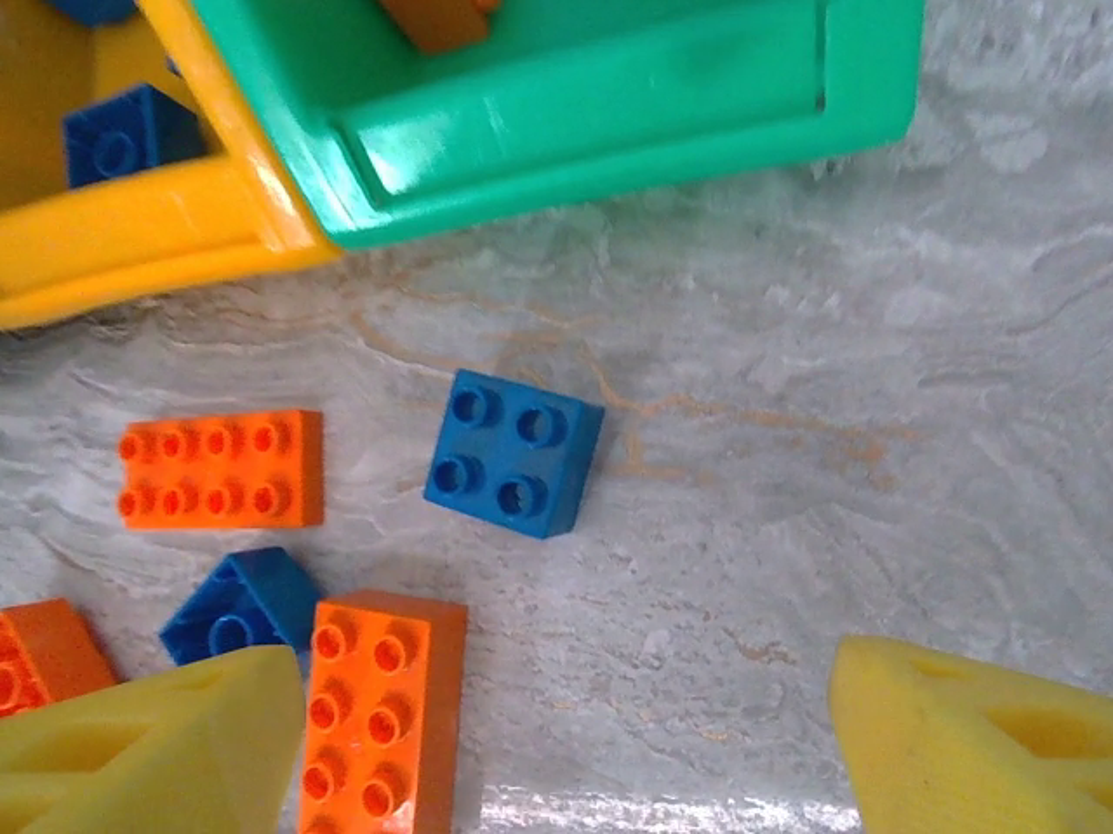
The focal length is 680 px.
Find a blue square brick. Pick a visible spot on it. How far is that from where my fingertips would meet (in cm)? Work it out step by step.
Where the fingertips would meet: at (566, 674), depth ≈ 9.3 cm
Blue square brick: at (517, 452), depth ≈ 15.0 cm
Ahead = object depth - fingertip depth = 15.0 - 9.3 = 5.7 cm
Right of the fingertips ≈ -1.0 cm
Down from the fingertips ≈ -2.8 cm
Distance = sqrt(ahead^2 + right^2 + down^2) = sqrt(5.7^2 + (-1.0)^2 + (-2.8)^2) = 6.4 cm
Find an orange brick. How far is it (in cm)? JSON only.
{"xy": [374, 723], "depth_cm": 15.3}
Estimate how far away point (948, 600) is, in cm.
13.7
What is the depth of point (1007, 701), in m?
0.071
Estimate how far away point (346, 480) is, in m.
0.185
